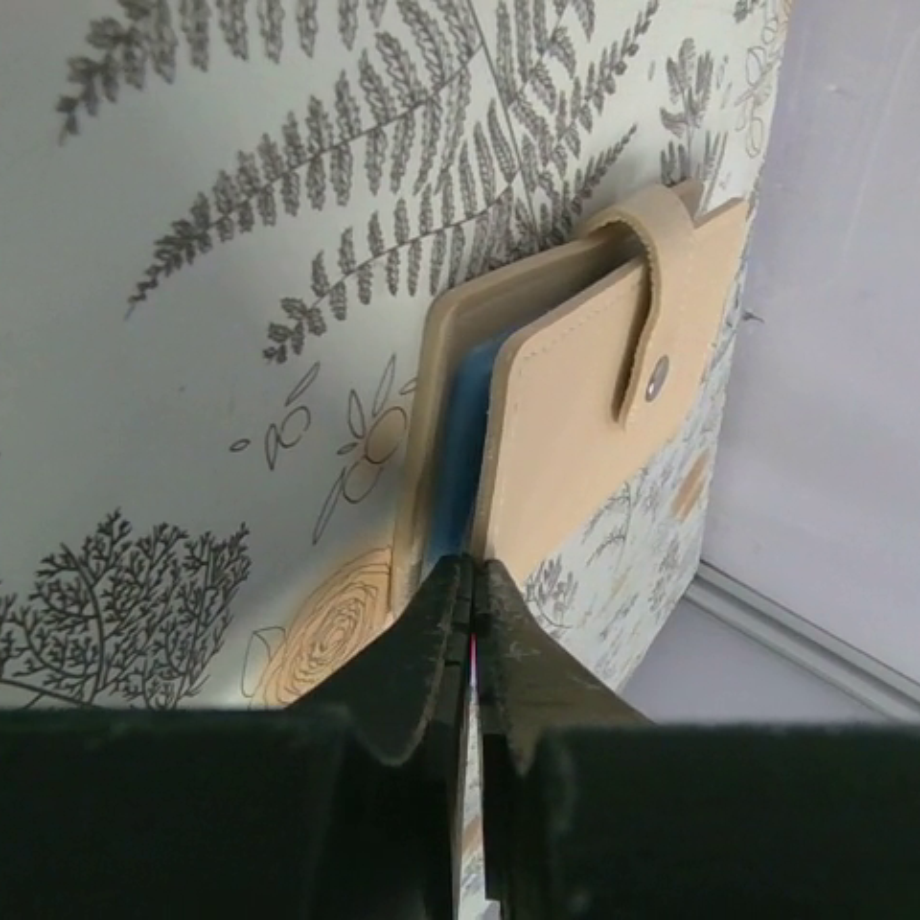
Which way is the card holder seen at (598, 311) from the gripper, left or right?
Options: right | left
right
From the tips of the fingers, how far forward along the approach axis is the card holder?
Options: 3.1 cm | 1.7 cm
3.1 cm
